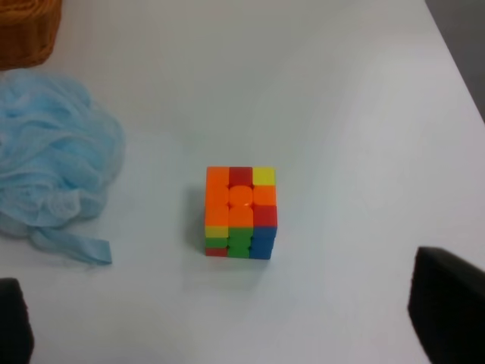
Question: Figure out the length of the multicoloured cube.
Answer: Roughly 70 millimetres.

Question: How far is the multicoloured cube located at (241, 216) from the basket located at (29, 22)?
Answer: I get 253 millimetres.

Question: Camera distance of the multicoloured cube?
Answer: Depth: 315 millimetres.

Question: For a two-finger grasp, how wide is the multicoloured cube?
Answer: That'd be about 49 millimetres.

